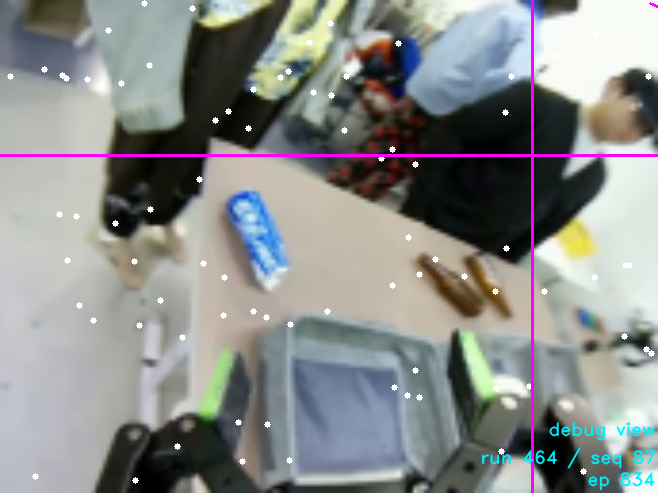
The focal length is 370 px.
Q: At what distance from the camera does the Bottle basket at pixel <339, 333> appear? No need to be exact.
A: 49 cm.
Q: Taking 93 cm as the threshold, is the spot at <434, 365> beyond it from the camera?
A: No.
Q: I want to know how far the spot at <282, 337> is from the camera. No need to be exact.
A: 40 cm.
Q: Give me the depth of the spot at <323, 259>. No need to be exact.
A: 61 cm.
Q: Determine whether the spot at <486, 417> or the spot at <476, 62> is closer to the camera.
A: The spot at <486, 417>.
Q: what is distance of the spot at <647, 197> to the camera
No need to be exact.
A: 191 cm.
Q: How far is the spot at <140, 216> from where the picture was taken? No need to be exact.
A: 94 cm.
